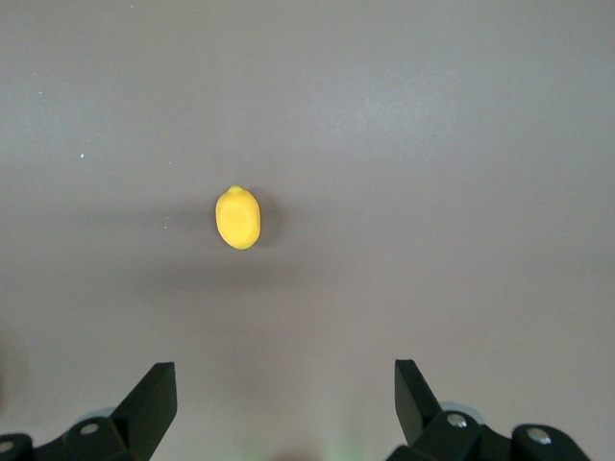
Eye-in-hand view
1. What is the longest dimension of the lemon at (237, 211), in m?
0.088 meters
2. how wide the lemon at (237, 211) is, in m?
0.060 meters
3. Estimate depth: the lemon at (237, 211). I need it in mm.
513 millimeters
